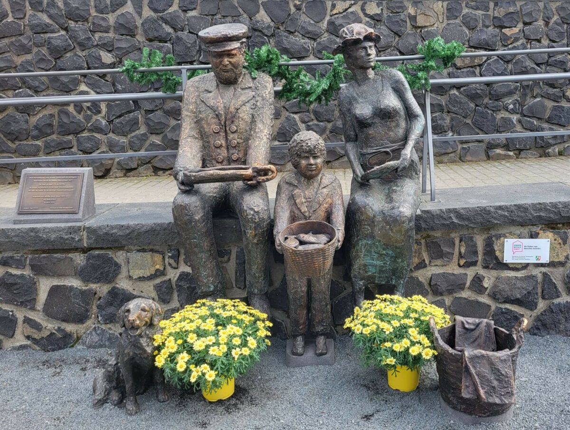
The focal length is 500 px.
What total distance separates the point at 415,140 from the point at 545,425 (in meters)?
1.66

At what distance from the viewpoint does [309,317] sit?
3.04 meters

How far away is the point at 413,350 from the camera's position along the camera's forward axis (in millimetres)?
2463

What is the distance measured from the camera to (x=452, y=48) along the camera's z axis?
3383 millimetres

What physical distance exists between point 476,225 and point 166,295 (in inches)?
82.1

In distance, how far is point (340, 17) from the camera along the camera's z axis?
20.5ft

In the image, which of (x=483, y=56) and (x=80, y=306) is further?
(x=483, y=56)

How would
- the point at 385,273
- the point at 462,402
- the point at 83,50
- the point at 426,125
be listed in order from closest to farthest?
the point at 462,402 < the point at 385,273 < the point at 426,125 < the point at 83,50

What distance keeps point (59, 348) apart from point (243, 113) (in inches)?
80.6

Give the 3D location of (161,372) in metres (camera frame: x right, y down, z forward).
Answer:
(-0.67, 0.85, 2.69)

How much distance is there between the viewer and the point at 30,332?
135 inches

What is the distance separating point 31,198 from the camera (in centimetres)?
336

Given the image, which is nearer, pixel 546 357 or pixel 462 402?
pixel 462 402

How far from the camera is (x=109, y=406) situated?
107 inches

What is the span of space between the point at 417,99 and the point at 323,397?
186 inches

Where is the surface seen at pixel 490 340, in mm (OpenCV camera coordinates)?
(1074, 658, 2607)

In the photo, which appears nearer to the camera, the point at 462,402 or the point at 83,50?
the point at 462,402

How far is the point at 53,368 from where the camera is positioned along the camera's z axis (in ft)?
10.4

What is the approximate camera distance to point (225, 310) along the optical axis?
2.82 meters

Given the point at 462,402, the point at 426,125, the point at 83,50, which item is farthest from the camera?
the point at 83,50

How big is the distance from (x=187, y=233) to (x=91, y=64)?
13.9 ft

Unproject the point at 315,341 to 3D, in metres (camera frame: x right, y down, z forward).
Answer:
(0.19, 0.79, 3.11)

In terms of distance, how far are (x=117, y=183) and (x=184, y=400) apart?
394 centimetres
